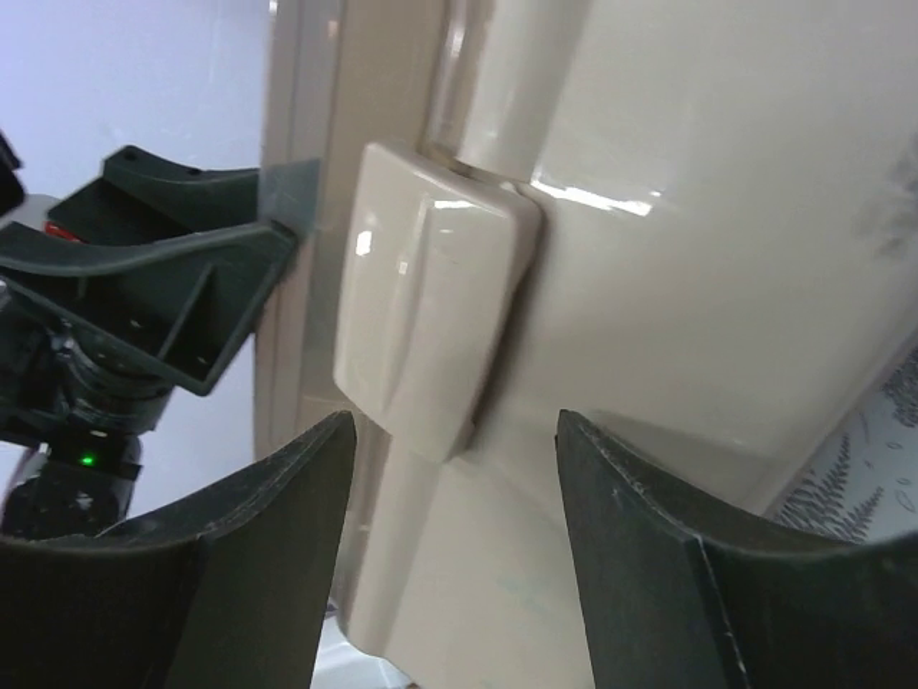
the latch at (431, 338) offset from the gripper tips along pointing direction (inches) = 1
